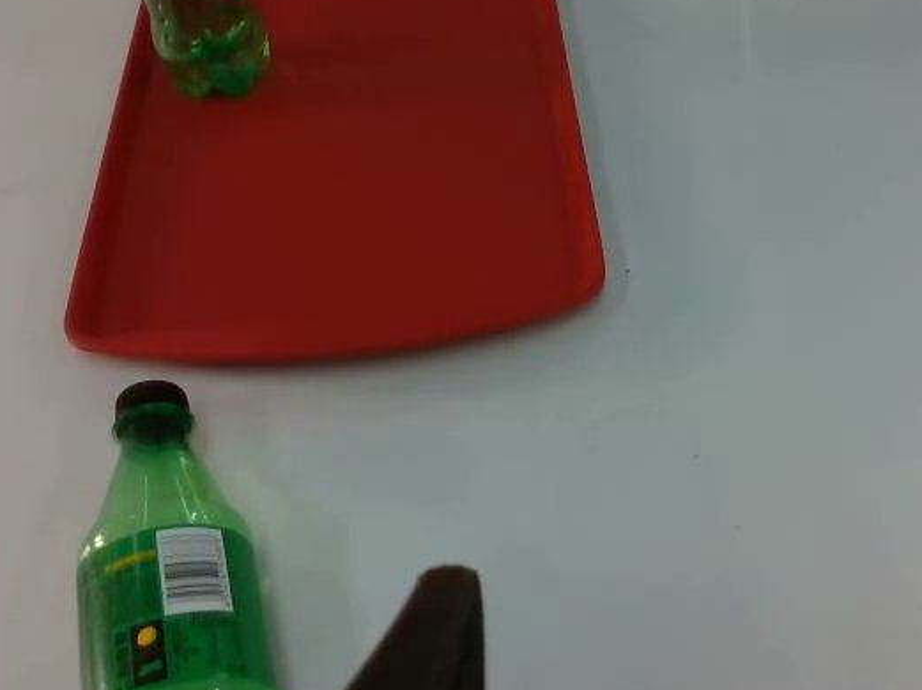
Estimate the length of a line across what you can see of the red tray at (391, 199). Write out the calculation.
Actual span ≈ 26.0 cm
Edge pixels: (101, 163), (572, 95)
Span in pixels = √((572 − 101)² + (163 − 95)²) = 476 px
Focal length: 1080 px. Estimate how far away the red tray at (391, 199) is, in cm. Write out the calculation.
Distance from the camera = focal length × actual span / span in pixels = 1080 × 26.0 / 476 = 59.0 cm
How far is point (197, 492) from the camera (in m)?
0.418
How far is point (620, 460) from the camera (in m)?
0.461
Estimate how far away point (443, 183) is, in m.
0.579
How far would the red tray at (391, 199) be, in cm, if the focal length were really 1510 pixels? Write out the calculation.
Distance from the camera = focal length × actual span / span in pixels = 1510 × 26.0 / 476 = 82.5 cm
